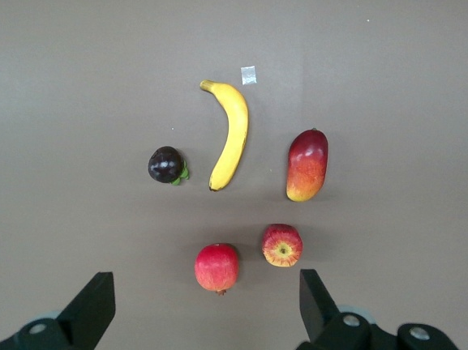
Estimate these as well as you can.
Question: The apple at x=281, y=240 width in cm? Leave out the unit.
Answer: 6.3

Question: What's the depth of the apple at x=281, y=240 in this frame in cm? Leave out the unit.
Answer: 50.0

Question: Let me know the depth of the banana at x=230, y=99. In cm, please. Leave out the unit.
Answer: 51.5

